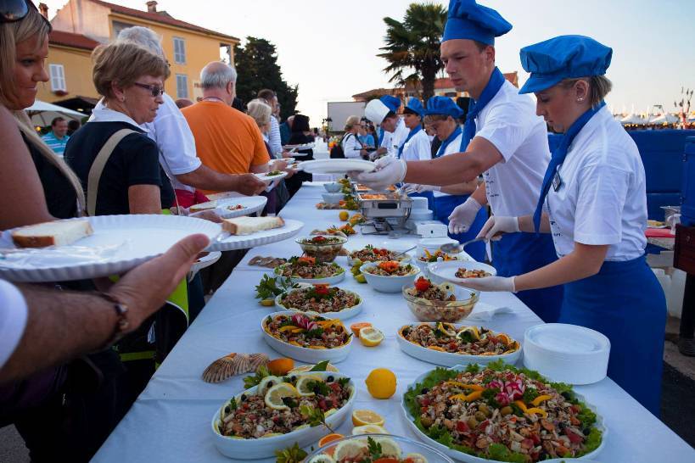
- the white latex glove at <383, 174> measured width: 8 centimetres
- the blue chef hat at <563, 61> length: 22 centimetres
